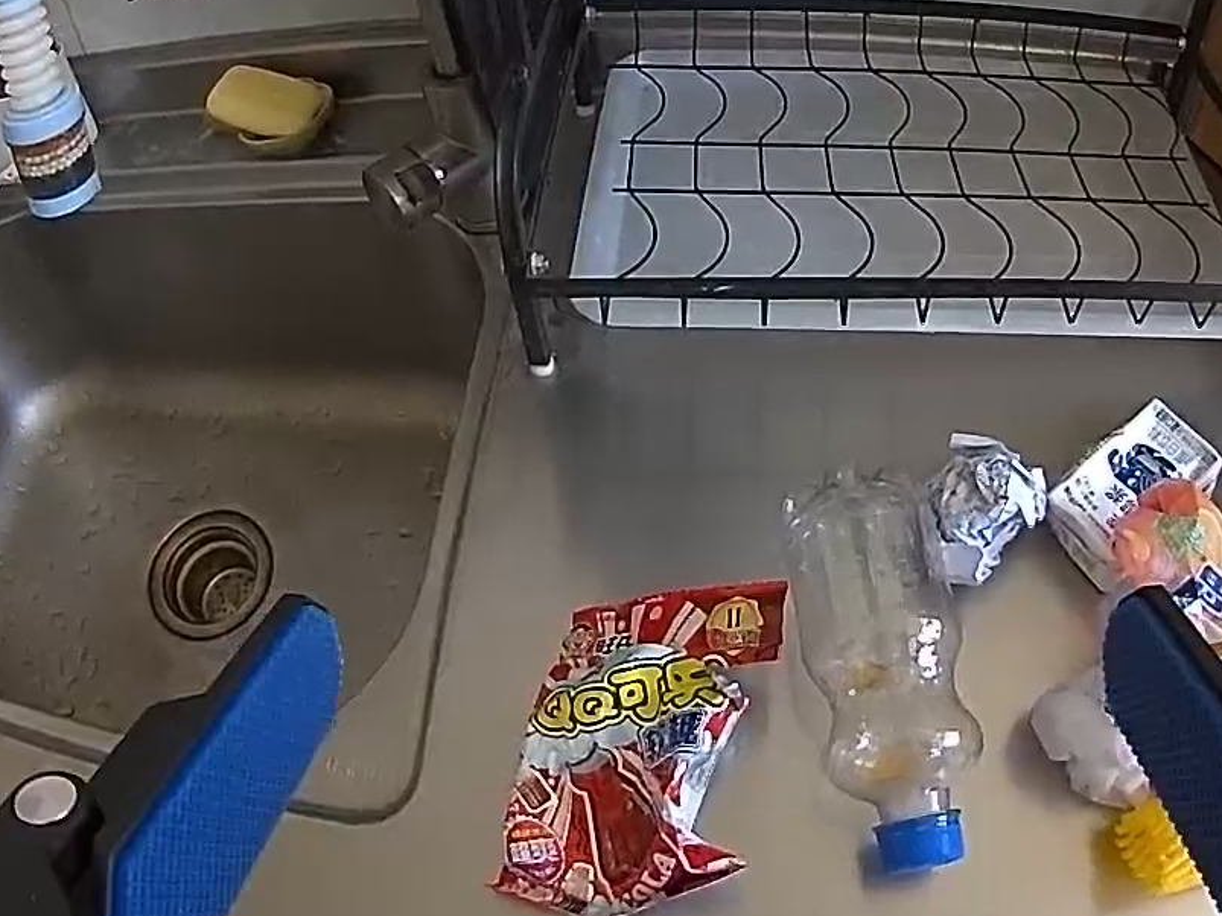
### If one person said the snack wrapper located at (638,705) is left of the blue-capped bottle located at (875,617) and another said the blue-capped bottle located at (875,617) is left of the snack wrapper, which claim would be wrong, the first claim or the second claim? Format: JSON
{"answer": "the second claim"}

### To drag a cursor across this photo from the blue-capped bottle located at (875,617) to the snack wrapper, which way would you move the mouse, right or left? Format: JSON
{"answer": "left"}

